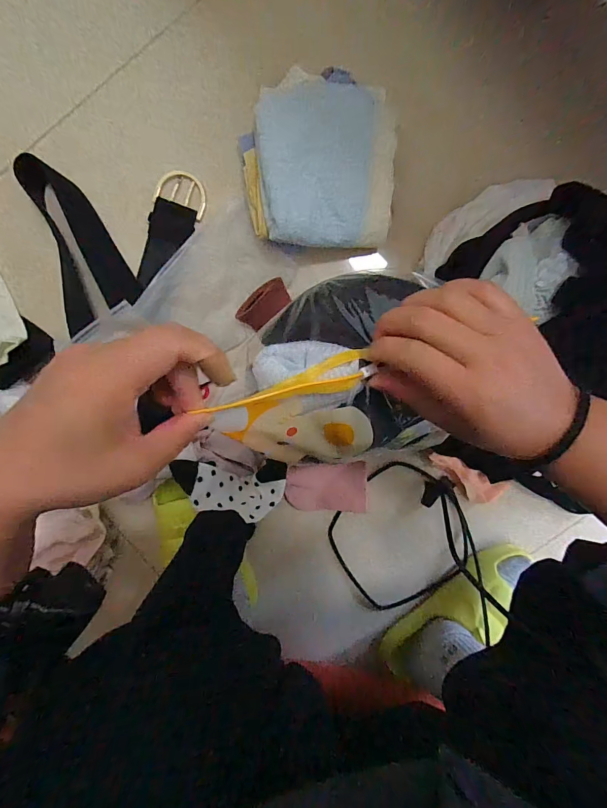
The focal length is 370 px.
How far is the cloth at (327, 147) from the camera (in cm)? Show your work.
Endpoints: (320, 74), (320, 248)
Real size: about 19.5 cm
Size in the image = 248 - 74 = 174 px
Distance from the camera = focal length * real size / size in the image = 370 * 19.5 / 174 = 41.5 cm
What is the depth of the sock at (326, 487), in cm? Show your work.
Endpoints: (285, 486), (366, 487)
Real size: about 10.8 cm
Size in the image = sqrt((366 - 285)^2 + (487 - 486)^2) = 81 px
Distance from the camera = focal length * real size / size in the image = 370 * 10.8 / 81 = 49.3 cm
